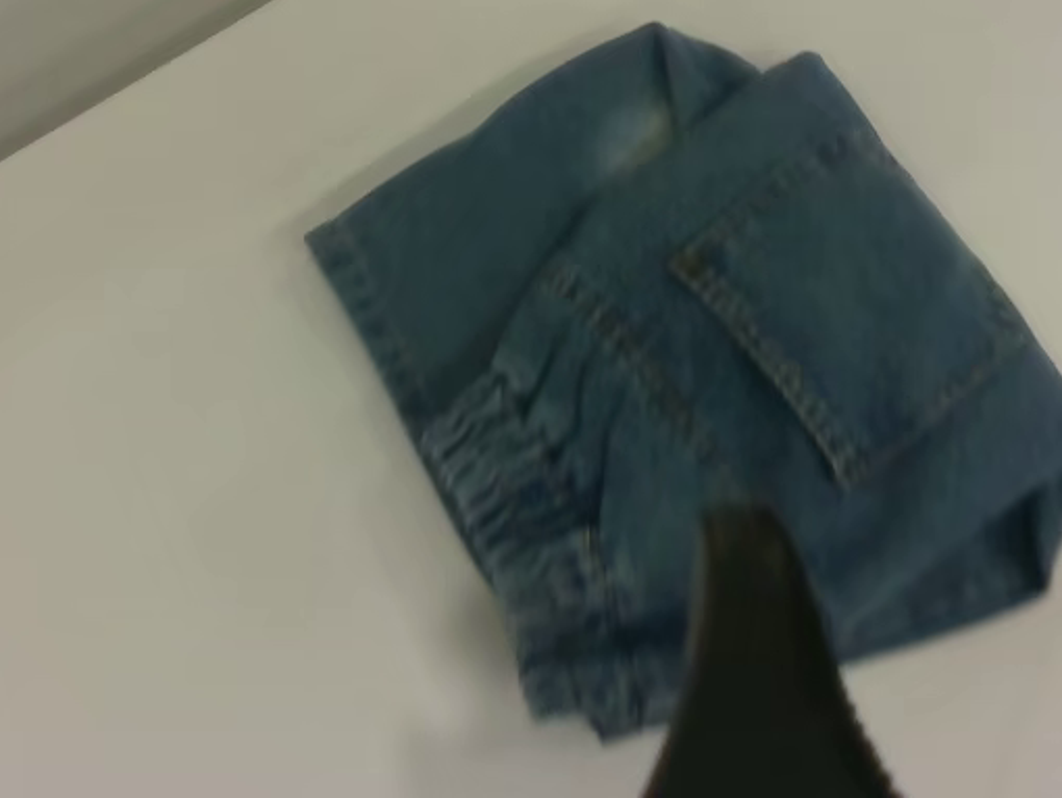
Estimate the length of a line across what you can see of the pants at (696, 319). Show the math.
Physical span ≈ 28.4 cm
Edge pixels: (572, 60), (860, 659)
Span in pixels = sqrt((860 - 572)^2 + (659 - 60)^2) = 665 px
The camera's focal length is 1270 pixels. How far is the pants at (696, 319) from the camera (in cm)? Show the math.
Depth = focal length * physical span / span in pixels = 1270 * 28.4 / 665 = 54.2 cm
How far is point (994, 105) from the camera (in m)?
0.60
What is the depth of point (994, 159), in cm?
59.6
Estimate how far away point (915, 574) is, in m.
0.51
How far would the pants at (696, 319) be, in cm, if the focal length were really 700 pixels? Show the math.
Depth = focal length * physical span / span in pixels = 700 * 28.4 / 665 = 29.9 cm
